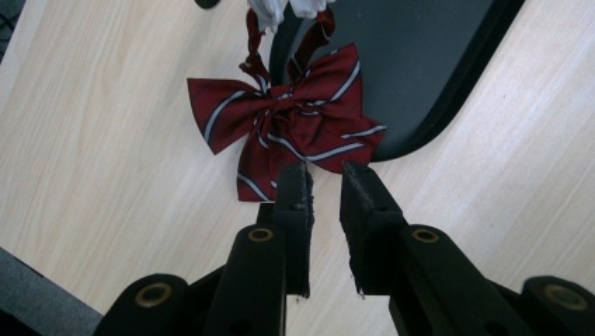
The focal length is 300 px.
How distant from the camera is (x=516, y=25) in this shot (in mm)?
240

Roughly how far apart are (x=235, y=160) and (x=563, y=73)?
27.9 cm

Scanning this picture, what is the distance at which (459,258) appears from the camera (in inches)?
2.49

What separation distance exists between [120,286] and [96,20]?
0.26m

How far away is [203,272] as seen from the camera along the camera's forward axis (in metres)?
0.29

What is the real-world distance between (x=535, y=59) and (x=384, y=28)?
12.2 centimetres

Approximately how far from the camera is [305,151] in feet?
0.77

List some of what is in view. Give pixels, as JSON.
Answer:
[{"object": "striped dark-red bow tie", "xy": [291, 129]}]

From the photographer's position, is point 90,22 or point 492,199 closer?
point 492,199

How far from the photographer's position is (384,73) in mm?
253

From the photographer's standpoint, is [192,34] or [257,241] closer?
[257,241]

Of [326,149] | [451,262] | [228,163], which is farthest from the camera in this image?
[228,163]

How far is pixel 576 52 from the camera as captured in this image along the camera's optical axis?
9.31 inches

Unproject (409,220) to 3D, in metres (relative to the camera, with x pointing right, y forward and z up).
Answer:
(0.099, 0.264, -0.046)

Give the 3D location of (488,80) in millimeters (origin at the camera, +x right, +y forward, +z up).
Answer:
(157, 246, 71)

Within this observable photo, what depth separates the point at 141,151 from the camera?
29.1cm

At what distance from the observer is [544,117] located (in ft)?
0.80

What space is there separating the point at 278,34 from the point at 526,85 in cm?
20.5
